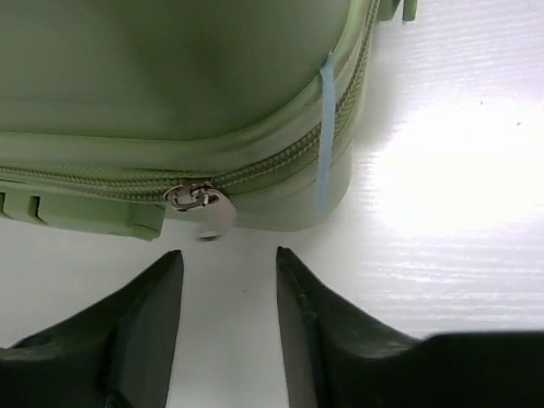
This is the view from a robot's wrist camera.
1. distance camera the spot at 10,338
24.9 centimeters
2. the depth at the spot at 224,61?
9.3 centimeters
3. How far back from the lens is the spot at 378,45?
25.6 centimeters
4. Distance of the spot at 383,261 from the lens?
22.5 centimeters
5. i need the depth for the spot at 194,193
13.3 centimeters
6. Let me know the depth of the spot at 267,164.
12.4 centimeters
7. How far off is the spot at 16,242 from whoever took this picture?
26.4 centimeters
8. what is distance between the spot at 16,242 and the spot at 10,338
5.9 centimeters
